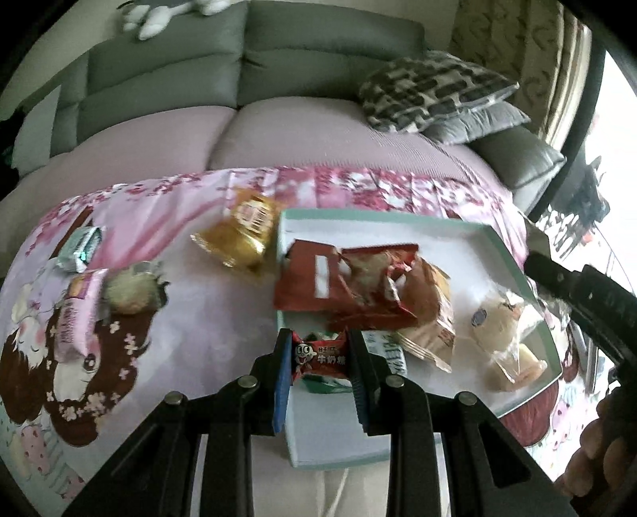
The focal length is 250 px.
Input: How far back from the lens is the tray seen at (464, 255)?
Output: about 10.9 inches
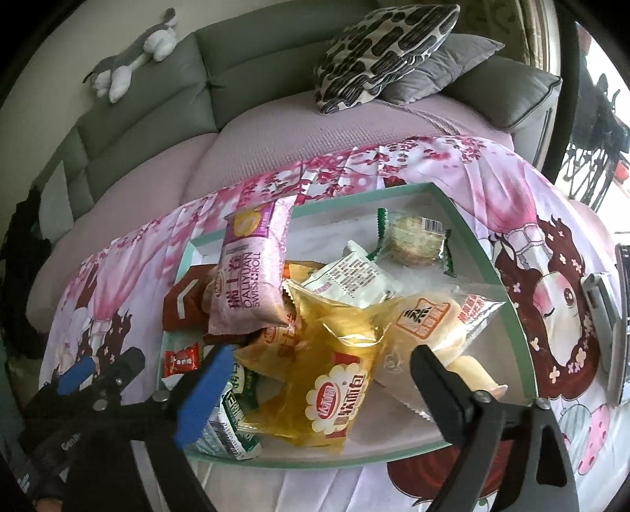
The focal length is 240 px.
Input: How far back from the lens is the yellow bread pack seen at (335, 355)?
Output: about 4.3 inches
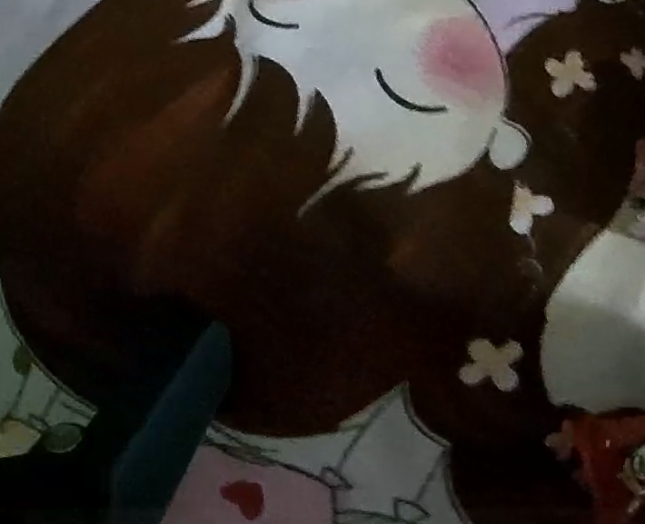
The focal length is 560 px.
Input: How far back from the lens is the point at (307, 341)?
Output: about 4.8 inches
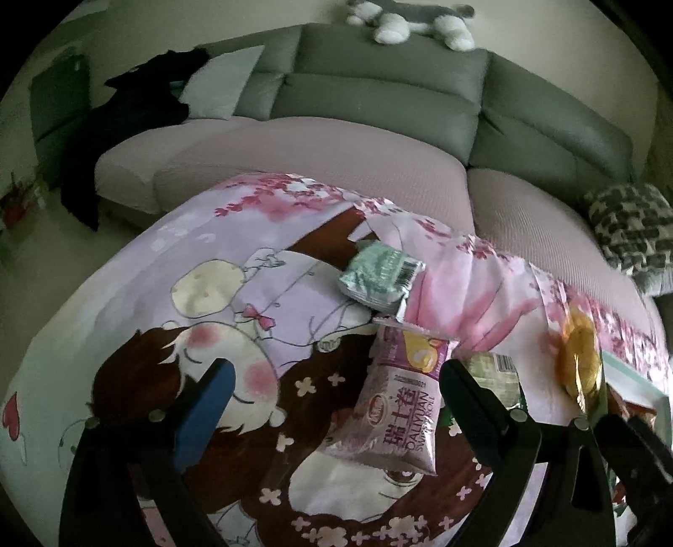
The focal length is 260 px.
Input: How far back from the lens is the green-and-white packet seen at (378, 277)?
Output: about 7.5 inches
